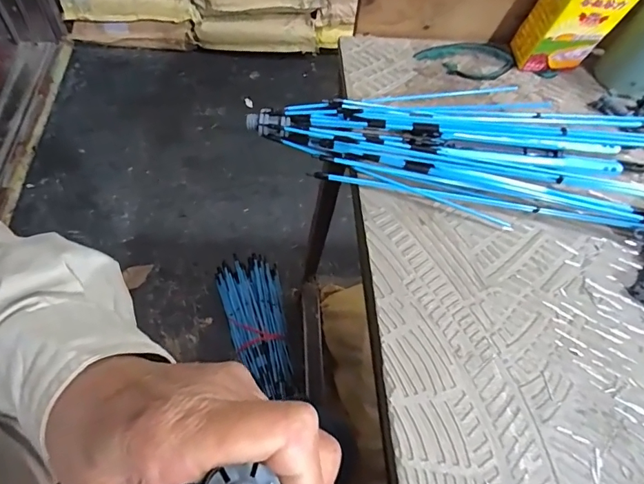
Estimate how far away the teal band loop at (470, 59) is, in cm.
47.7
